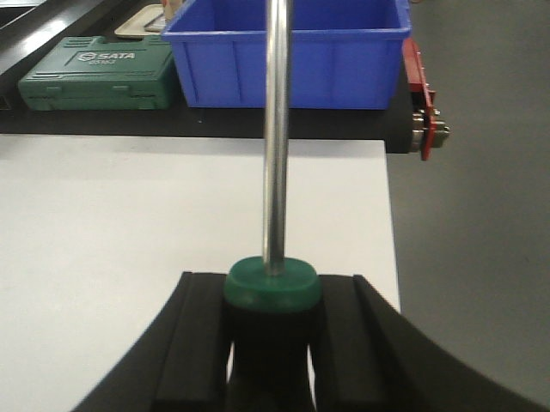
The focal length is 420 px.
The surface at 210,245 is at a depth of 70.0 centimeters.
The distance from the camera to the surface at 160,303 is 62.0 centimeters.
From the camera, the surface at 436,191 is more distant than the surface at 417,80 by 90.5 centimeters.
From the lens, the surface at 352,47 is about 80.8 centimeters away.
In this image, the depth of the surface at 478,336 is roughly 136.2 centimeters.
